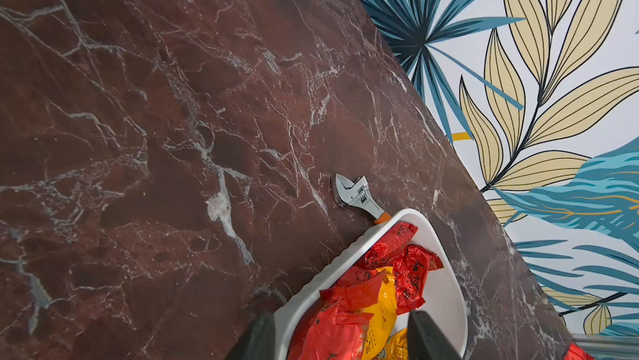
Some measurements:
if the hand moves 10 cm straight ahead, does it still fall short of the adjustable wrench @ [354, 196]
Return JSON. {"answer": true}
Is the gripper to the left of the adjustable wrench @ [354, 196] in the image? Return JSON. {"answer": true}
